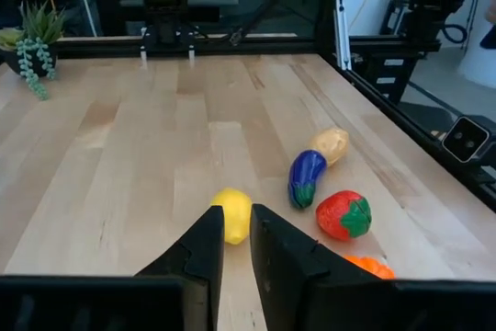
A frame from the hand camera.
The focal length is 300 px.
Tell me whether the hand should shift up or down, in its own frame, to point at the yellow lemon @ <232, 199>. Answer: down
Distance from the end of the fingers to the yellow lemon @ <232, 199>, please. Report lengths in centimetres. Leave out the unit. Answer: 14.9
